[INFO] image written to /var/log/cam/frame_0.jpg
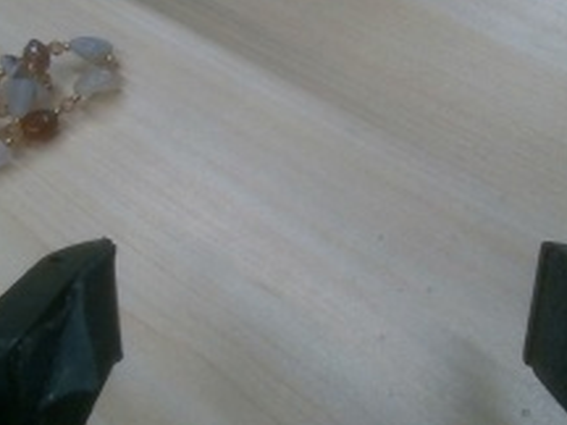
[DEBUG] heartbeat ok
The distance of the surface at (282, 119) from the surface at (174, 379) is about 7 cm.
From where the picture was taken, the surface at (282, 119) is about 15 cm away.
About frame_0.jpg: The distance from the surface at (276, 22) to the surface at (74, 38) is 6 cm.
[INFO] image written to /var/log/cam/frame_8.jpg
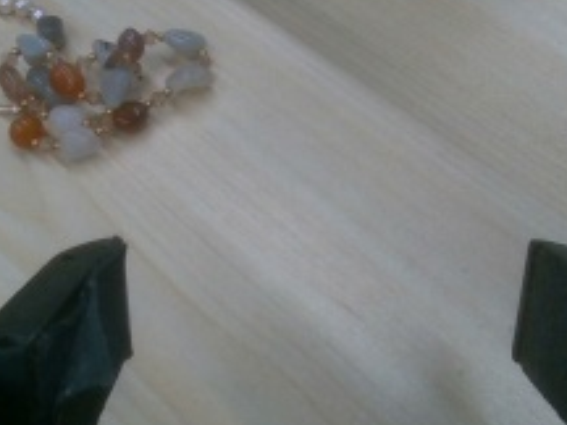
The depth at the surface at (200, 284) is 13 cm.
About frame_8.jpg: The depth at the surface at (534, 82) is 16 cm.
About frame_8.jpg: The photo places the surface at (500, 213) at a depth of 14 cm.
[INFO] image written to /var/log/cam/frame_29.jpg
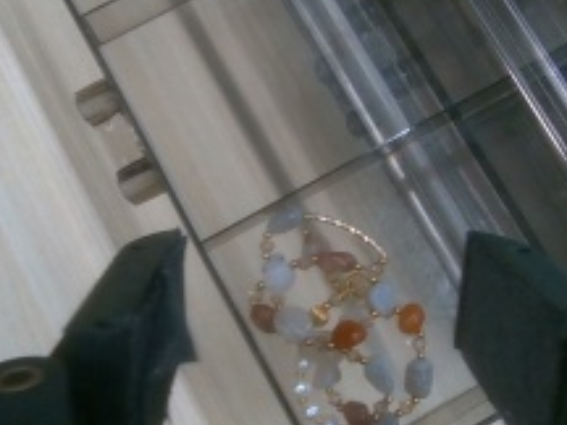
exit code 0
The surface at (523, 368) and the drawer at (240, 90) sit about 19 cm from each other.
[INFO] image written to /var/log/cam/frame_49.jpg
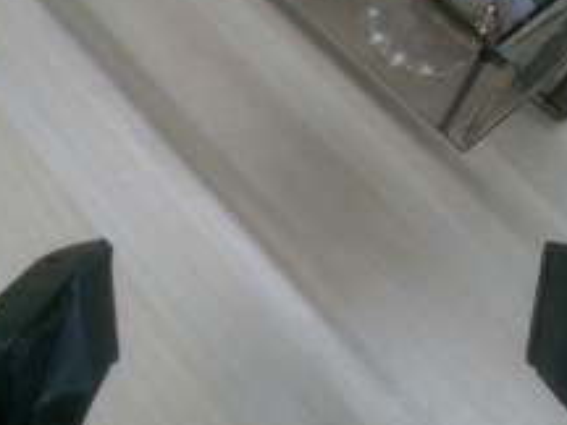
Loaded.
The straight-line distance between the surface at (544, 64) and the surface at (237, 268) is 10 cm.
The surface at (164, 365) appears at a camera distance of 16 cm.
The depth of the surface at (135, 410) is 16 cm.
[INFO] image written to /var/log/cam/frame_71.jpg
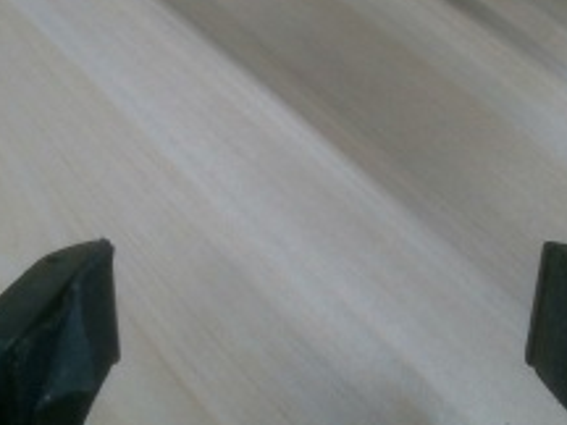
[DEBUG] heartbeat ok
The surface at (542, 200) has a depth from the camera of 16 cm.
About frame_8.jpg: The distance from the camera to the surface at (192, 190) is 14 cm.
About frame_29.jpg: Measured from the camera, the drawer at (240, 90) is 24 cm away.
